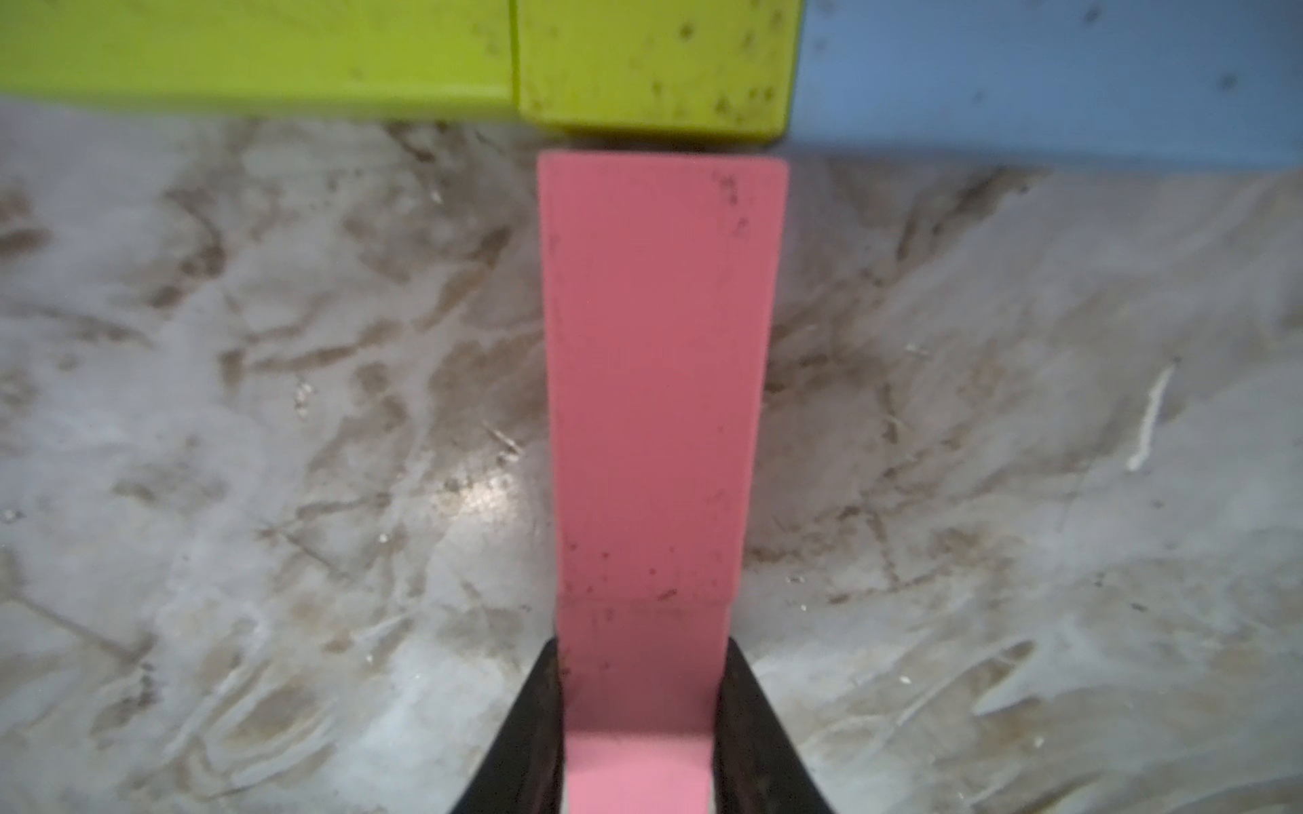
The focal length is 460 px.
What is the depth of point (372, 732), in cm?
10.5
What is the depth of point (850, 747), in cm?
10.8
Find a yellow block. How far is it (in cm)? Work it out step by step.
Pixel: (672, 66)
Edges: (518, 70), (793, 70)
Apparent size = 793 - 518 = 275 px
True size: about 2.9 cm
Distance from the camera = focal length * true size / apparent size = 460 * 2.9 / 275 = 4.9 cm
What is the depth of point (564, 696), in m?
0.080
